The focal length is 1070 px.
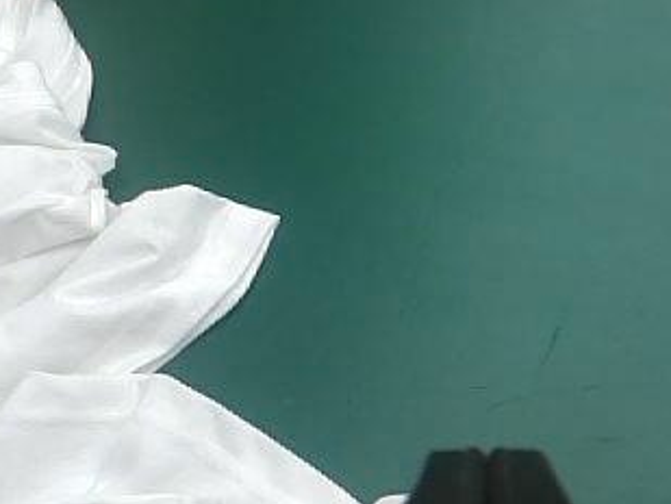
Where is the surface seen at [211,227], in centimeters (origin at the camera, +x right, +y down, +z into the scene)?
(-5.2, -1.1, 47.0)

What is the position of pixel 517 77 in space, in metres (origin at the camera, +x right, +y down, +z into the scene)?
(0.083, -0.080, 0.485)

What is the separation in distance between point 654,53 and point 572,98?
0.045 meters

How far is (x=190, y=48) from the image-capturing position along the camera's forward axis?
0.519 metres

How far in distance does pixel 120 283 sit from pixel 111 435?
6.3 cm

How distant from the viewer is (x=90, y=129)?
507mm

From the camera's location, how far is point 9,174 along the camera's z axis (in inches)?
19.02

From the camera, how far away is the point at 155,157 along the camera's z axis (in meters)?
0.498

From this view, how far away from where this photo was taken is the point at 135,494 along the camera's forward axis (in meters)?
0.432

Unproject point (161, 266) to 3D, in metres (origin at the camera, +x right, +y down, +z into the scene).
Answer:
(-0.072, 0.006, 0.465)

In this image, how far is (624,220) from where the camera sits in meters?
0.450

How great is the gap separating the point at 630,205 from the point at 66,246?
24.1cm

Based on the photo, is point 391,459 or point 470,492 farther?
point 391,459

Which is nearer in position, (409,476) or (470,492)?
(470,492)

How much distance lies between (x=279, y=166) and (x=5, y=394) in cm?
14.6

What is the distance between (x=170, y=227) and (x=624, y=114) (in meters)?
0.205

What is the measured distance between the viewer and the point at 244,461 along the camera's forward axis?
0.432 m

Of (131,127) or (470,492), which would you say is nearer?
(470,492)

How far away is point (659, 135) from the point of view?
46.2cm

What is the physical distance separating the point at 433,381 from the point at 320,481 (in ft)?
0.196

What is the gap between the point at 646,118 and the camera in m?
0.466
